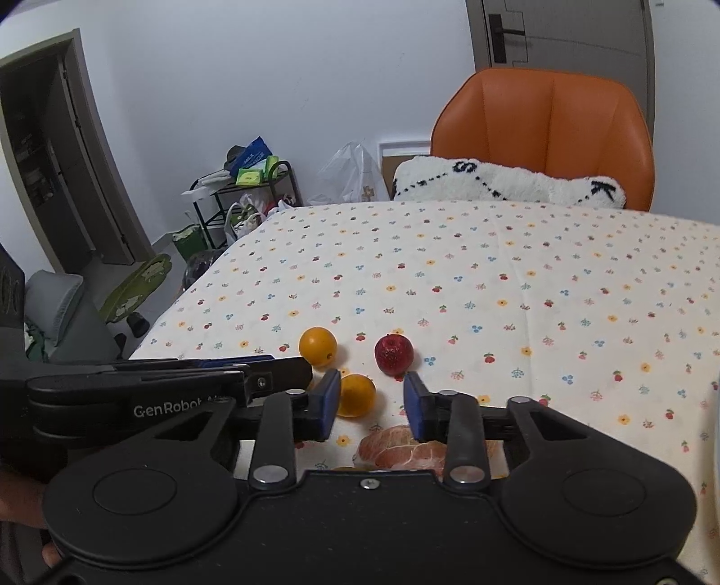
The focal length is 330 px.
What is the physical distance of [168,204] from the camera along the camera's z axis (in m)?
2.16

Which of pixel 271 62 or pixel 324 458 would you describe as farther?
pixel 271 62

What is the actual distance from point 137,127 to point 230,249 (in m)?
2.37

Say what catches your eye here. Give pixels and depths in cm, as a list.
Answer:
- peeled pink fruit [401,452]: 14.2 cm
- orange chair [544,130]: 56.9 cm

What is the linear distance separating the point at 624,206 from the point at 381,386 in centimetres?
54.3

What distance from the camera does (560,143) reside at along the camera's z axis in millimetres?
555

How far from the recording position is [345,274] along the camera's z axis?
301 millimetres

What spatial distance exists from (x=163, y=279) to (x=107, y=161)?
1.03 m

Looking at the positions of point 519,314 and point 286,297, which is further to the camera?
point 286,297

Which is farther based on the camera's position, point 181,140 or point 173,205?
point 173,205

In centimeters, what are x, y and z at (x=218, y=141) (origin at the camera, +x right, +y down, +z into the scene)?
(-92.0, -94.9, 172.5)

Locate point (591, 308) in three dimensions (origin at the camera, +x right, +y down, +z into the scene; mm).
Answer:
(167, 7, 215)

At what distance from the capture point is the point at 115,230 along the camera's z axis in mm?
2089

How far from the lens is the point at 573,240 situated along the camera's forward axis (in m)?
0.28

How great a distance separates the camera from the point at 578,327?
20.4cm

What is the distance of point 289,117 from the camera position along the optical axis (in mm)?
1544

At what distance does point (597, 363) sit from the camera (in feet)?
0.58

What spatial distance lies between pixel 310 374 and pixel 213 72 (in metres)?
2.02
